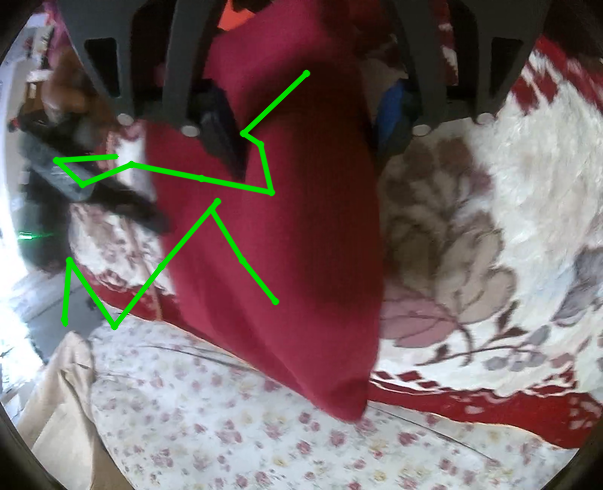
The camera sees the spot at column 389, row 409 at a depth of 0.285 meters.
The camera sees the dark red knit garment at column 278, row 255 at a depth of 0.100 meters.
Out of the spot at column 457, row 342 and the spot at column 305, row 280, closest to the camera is the spot at column 305, row 280.
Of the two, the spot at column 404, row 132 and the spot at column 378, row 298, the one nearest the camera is the spot at column 404, row 132.
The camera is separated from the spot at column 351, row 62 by 0.092 meters.
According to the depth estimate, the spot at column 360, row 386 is 0.117 meters from the camera.
